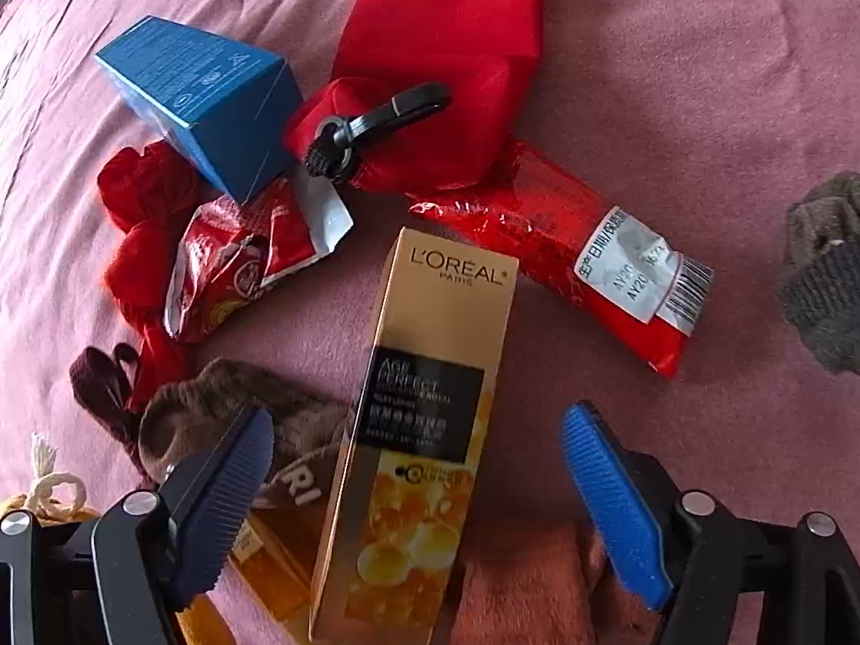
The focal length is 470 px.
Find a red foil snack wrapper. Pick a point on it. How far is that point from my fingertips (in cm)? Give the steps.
Where the fingertips would meet: pixel (419, 416), depth ≈ 12.9 cm
Red foil snack wrapper: pixel (574, 243), depth ≈ 13.5 cm
Forward = object depth - fingertip depth = 13.5 - 12.9 = 0.6 cm
Right of the fingertips ≈ 4.6 cm
Down from the fingertips ≈ -4.9 cm
Straight-line distance = √(forward² + right² + down²) = √(0.6² + 4.6² + (-4.9)²) = 6.7 cm
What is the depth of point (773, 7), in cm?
13.8
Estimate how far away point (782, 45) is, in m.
0.135
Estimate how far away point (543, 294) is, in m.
0.157
